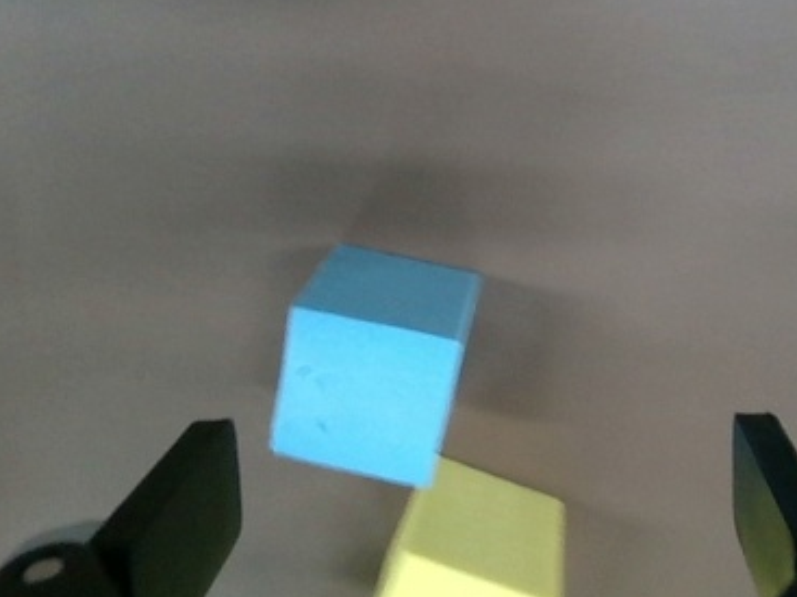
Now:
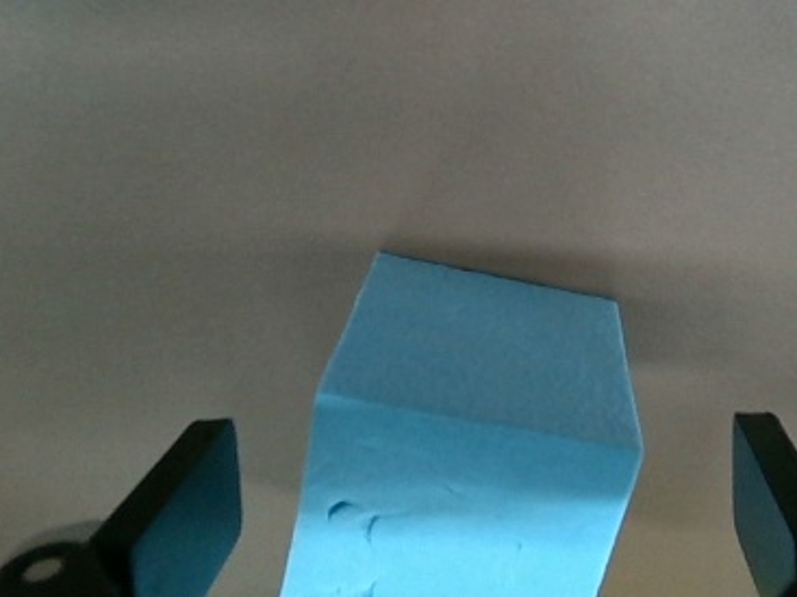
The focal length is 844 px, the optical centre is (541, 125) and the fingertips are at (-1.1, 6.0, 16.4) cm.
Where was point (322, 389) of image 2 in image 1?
[296, 305]
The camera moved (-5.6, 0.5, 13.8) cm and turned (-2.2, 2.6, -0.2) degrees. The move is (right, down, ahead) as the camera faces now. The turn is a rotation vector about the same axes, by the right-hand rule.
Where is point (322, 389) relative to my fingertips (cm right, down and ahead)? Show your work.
Same point in image 1: (296, 305)
Lens distortion: small
Without the rotation = (296, 305) rotated by (2.2, -2.6, 0.2) degrees = (255, 273)
Disparity in y = 273 - 389 = -116 px
Pixels from centre = 273 - 125 = 148 px
Depth = (focal length × move down - pixels from centre × move ahead) / disparity = (844 × 0.5 - 148 × 13.8) / (-116) = (422 - 2042.4) / (-116) = -1620.4 / (-116) = 14.0 cm
Right of the camera = (x - centre x) × depth / focal length = (322 - 541) × 14.0 / 844 = -3.6 cm
Down from the camera = (y - centre y) × depth / focal length = (389 - 125) × 14.0 / 844 = 4.4 cm
Offset = (right, down, depth) - fingertips = (-3.6, 4.4, 14.0) - (-1.1, 6.0, 16.4) = (-2.5, -1.6, -2.4) cm
Between the fingers? no
